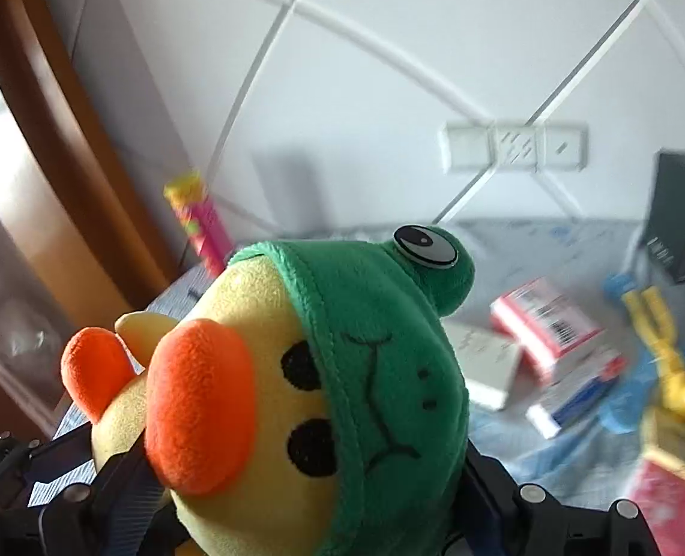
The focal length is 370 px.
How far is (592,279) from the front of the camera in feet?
1.532

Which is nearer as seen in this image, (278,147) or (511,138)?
(511,138)

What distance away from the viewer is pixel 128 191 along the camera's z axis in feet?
2.163

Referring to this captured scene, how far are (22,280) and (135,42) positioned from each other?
41.89 inches

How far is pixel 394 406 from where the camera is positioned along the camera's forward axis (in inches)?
3.23

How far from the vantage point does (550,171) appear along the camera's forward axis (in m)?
0.562

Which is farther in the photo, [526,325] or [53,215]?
[53,215]

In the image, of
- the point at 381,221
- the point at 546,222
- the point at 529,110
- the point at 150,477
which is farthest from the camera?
the point at 381,221

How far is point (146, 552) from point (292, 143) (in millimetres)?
643

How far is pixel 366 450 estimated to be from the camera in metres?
0.076

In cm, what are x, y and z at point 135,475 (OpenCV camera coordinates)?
(-5.0, 4.7, 7.0)

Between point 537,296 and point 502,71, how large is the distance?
0.359 metres

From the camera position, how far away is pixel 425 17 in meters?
0.454

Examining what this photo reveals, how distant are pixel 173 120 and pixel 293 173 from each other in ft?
0.876

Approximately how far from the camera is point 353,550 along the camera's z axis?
0.228 ft

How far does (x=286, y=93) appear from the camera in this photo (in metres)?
0.572

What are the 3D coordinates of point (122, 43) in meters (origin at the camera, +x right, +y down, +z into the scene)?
(-0.400, -0.474, 0.514)

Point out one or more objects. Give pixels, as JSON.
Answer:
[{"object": "yellow toy", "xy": [662, 346]}]
